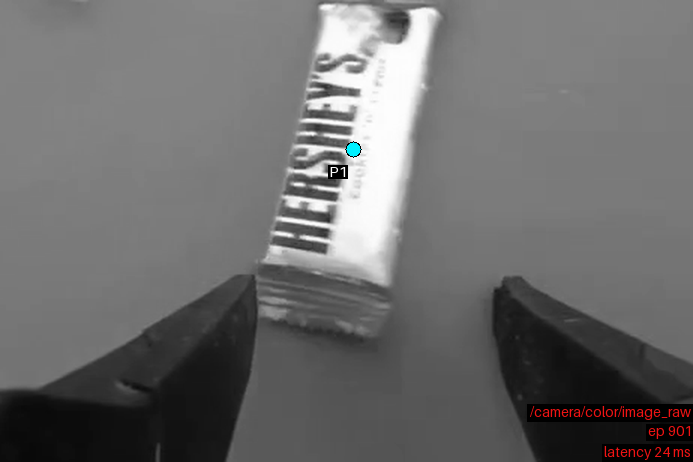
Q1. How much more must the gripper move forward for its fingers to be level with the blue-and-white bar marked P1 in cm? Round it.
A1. approx. 2 centimeters

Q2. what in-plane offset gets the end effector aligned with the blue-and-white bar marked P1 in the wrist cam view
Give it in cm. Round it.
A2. left: 1 centimeter, then up: 3 centimeters

